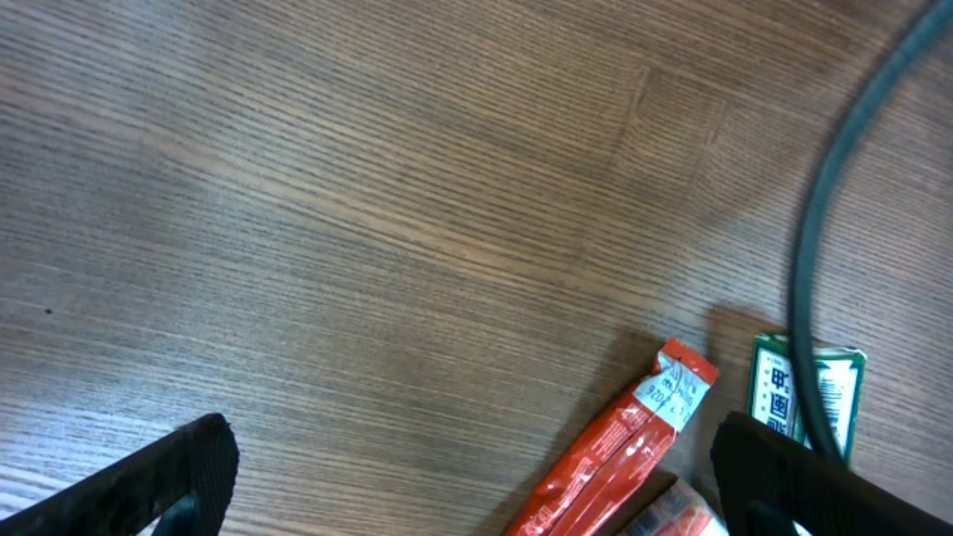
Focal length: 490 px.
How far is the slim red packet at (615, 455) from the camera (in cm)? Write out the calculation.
Actual size ~ 3.1 cm
Edges: (585, 429), (644, 479)
Size in pixels = sqrt((644 - 585)**2 + (479 - 429)**2) = 77 px
Depth = focal length * actual size / size in pixels = 490 * 3.1 / 77 = 19.7 cm
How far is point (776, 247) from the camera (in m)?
0.211
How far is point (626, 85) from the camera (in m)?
0.191
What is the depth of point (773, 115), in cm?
20.3
